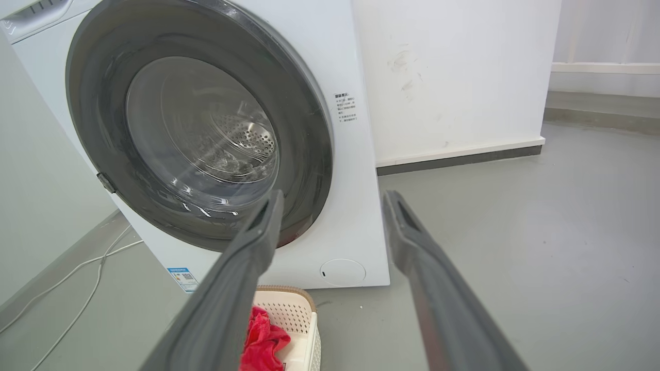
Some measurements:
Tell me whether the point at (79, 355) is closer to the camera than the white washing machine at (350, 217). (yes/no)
no

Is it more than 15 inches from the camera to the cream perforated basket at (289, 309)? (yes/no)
yes

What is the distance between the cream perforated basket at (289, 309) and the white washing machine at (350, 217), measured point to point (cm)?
27

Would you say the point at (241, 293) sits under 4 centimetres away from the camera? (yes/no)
no

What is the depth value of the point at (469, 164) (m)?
1.07

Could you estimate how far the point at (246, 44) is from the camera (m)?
0.33

